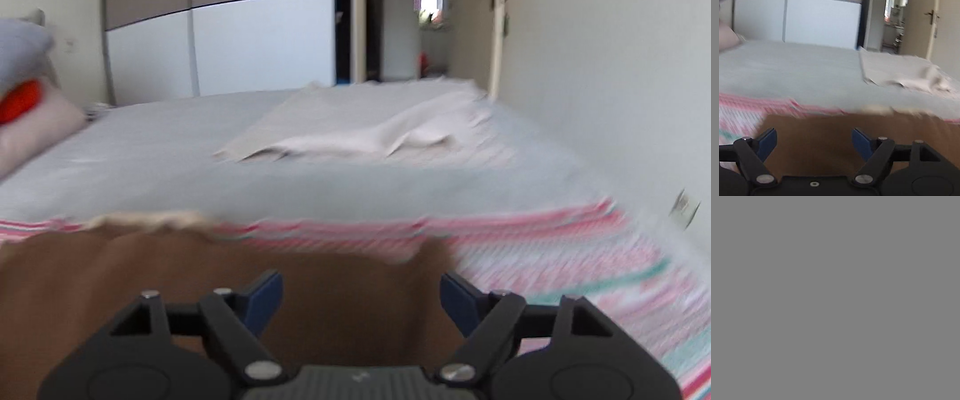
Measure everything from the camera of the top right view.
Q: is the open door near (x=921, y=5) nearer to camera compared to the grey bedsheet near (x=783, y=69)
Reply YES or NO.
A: NO.
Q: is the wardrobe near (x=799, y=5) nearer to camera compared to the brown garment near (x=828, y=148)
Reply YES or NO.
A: NO.
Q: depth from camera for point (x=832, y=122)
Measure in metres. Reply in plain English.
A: The depth of point (x=832, y=122) is 0.257 metres.
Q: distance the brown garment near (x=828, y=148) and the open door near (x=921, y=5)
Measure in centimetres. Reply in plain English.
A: The distance from the brown garment near (x=828, y=148) to the open door near (x=921, y=5) is 234.6 centimetres.
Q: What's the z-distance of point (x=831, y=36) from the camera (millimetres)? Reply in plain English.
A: The z-distance from the camera to point (x=831, y=36) is 1825 millimetres.
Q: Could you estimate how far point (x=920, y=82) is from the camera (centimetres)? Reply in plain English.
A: Measured from the camera, point (x=920, y=82) is 65.2 centimetres away.
